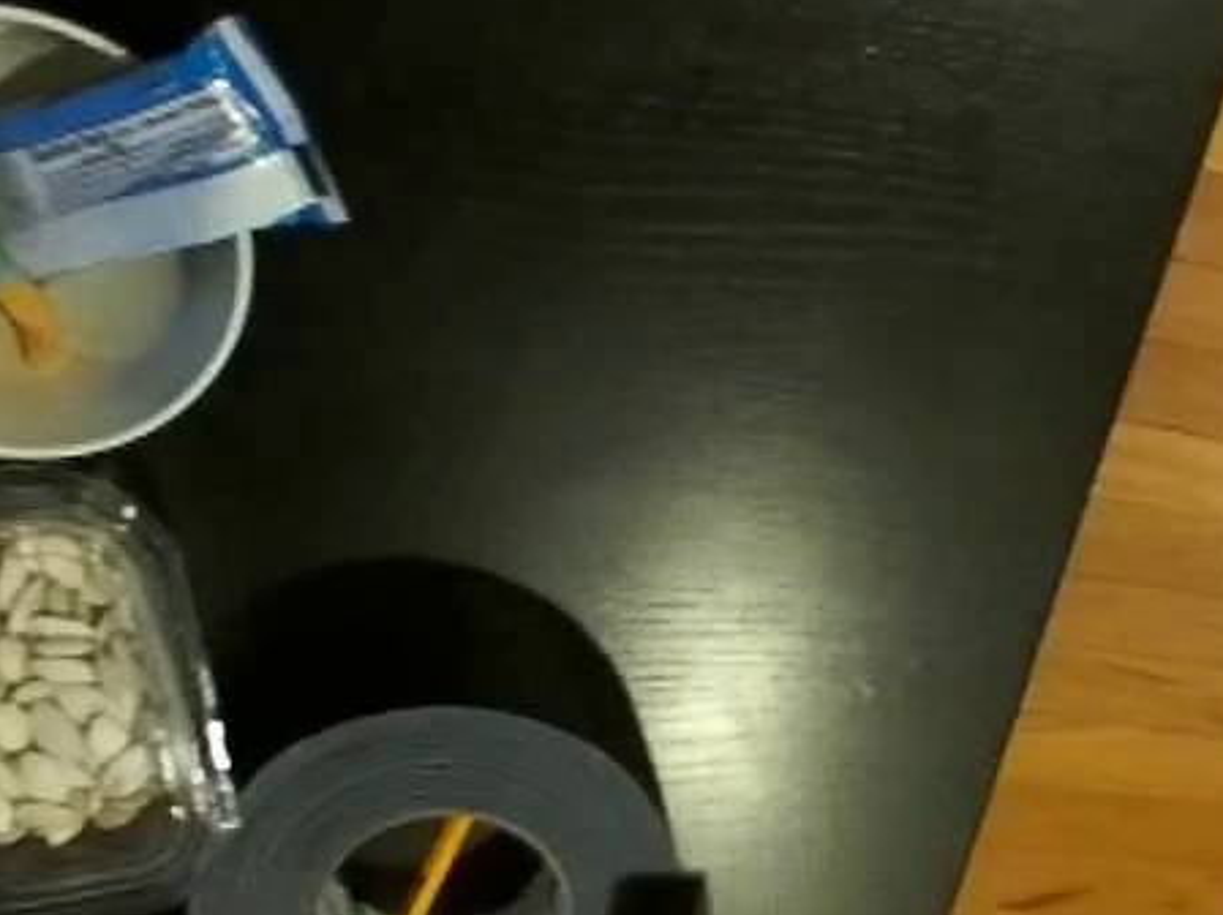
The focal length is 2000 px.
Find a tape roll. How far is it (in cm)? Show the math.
Pixel: (423, 687)
Opposite edges: (242, 804), (667, 868)
Size in pixels = √((667 - 242)² + (868 - 804)²) = 430 px
Real size ≈ 13.3 cm
Depth = focal length · real size / size in pixels = 2000 · 13.3 / 430 = 61.9 cm
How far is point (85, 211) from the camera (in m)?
0.495
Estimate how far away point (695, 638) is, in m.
0.659
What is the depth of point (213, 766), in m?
0.595
